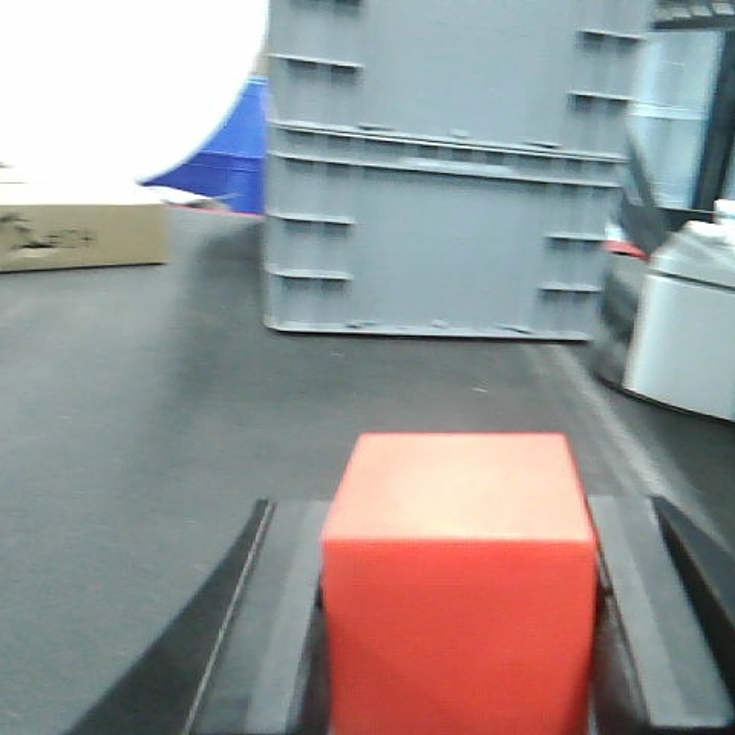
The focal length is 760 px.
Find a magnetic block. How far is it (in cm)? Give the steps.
Position in the image: (461, 590)
Opposite edges: (320, 583), (599, 583)
Apparent size = 599 - 320 = 279 px
True size ≈ 3.3 cm
Distance = focal length · true size / apparent size = 760 · 3.3 / 279 = 9.0 cm
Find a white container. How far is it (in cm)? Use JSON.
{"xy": [694, 329], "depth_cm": 75.6}
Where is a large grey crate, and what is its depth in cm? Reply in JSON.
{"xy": [435, 216], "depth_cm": 85.0}
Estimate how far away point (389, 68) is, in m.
0.784
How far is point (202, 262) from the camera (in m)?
1.072
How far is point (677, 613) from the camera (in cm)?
9.1
